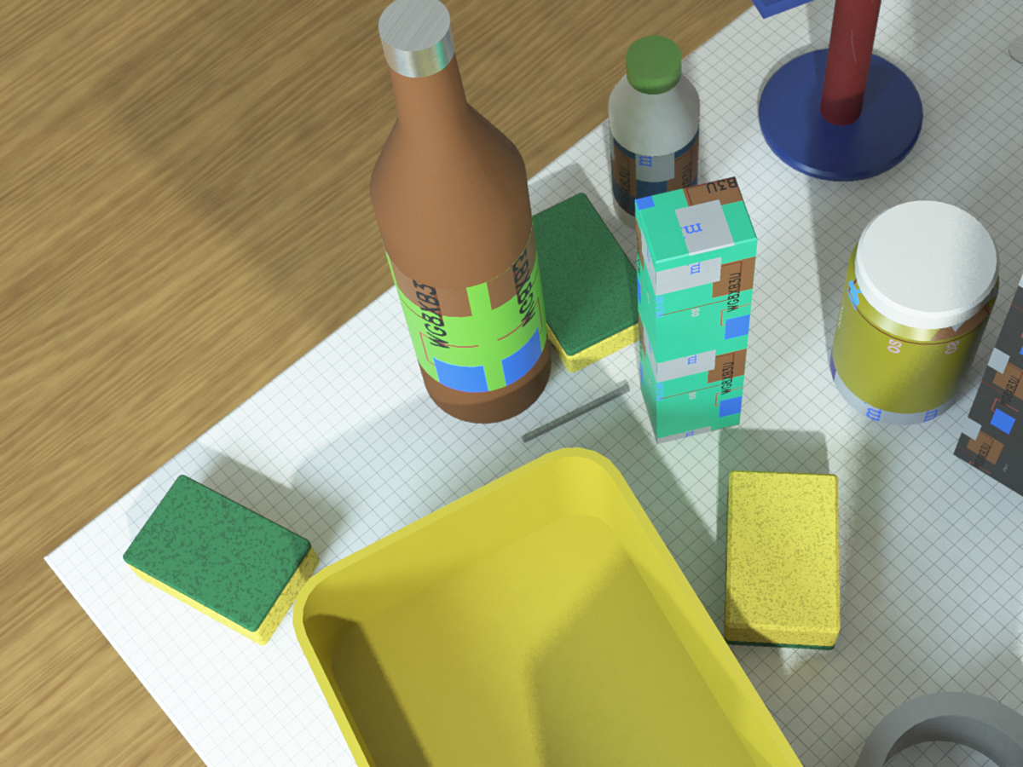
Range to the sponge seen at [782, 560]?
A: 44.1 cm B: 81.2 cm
B
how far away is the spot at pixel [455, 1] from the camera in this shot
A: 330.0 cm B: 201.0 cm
B
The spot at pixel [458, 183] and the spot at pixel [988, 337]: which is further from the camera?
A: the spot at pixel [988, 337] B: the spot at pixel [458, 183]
A
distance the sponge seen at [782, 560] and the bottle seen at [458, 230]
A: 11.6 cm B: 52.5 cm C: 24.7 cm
C
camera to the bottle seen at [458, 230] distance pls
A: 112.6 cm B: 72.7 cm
B
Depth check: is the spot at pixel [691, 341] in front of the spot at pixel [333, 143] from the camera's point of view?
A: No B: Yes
B
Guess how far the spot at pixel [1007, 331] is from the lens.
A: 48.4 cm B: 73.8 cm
B
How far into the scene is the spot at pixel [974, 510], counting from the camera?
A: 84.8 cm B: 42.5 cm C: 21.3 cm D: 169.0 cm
A
